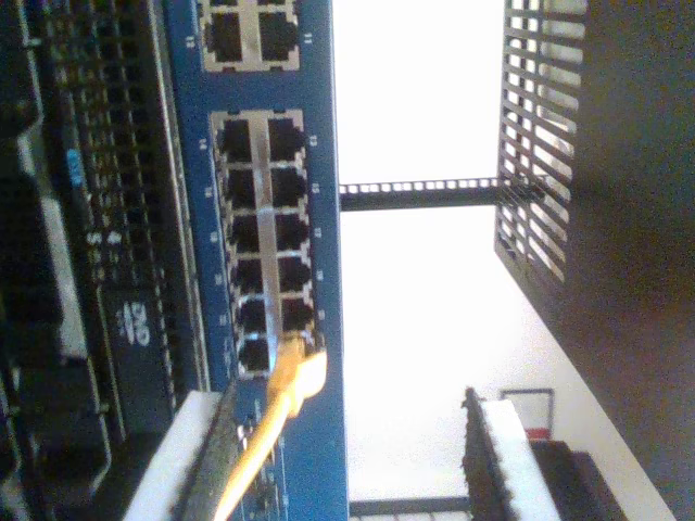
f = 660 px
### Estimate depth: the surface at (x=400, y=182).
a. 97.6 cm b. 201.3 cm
a

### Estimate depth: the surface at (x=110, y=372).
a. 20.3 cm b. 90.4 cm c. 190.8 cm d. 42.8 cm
a

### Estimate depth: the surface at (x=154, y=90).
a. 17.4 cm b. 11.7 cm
a

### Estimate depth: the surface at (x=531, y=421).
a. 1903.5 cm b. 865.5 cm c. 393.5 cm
c

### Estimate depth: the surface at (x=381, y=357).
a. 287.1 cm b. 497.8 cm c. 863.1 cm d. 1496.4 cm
a

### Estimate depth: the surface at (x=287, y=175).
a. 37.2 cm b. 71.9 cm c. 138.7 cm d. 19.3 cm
d

